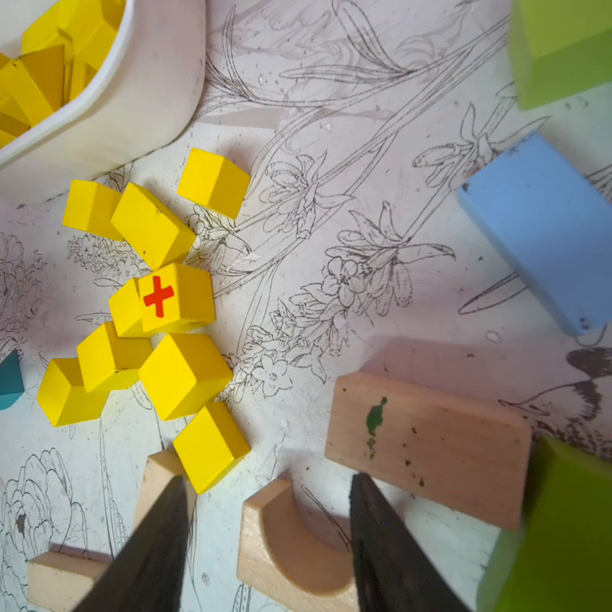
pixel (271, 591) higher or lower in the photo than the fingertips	lower
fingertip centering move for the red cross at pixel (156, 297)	left by 2.4 inches, then up by 0.3 inches
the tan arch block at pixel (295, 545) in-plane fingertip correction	right by 0.4 inches, then down by 2.6 inches
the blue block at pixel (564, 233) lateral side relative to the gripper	right
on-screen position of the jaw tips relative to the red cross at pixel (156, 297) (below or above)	below
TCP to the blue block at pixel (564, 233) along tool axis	1.8 inches
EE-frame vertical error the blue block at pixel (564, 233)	up by 2.2 inches
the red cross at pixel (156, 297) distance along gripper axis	4.0 inches
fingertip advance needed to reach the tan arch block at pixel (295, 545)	1.0 inches
